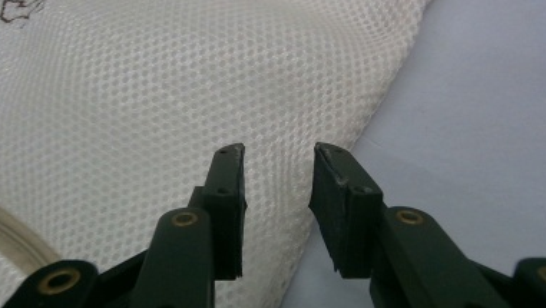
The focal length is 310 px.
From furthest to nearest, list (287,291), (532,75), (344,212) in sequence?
(532,75) → (287,291) → (344,212)

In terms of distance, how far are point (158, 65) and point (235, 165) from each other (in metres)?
0.074

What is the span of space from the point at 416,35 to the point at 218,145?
0.107 meters

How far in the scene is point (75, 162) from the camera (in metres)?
0.124

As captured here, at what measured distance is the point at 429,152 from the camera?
0.128 metres

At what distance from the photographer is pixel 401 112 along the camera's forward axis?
138mm

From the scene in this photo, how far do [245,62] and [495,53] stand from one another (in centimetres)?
11.1

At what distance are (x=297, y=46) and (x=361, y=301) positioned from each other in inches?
3.92

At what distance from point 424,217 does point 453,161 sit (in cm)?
6.5

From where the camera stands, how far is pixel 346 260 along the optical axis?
0.076 metres

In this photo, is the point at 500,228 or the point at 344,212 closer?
the point at 344,212

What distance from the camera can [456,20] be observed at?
154 millimetres

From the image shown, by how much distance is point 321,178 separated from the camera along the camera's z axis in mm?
91

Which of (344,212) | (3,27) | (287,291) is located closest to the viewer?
(344,212)

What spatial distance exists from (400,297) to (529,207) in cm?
8.3

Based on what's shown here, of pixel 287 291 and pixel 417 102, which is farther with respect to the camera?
pixel 417 102

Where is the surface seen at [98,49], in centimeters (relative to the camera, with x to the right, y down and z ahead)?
(-8.4, -5.0, 14.7)

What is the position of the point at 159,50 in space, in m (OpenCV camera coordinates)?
(-0.050, -0.046, 0.136)

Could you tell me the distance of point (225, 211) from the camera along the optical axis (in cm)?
7.3

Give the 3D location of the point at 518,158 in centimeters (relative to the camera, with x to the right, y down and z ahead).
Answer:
(9.2, 0.2, 12.0)

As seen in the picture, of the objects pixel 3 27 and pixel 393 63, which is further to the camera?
pixel 3 27

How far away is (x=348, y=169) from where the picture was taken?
3.30 inches

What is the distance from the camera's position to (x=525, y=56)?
138 millimetres
